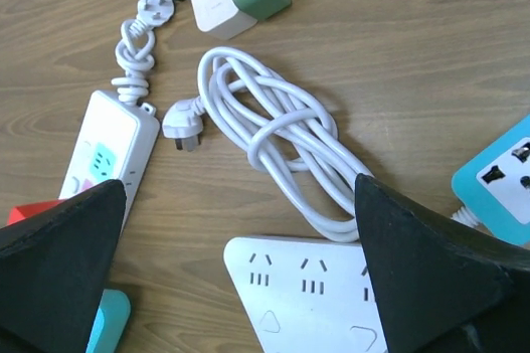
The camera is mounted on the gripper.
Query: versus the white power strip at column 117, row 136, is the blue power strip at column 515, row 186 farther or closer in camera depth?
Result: Closer.
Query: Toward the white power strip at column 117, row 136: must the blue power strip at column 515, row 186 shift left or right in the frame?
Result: Left.
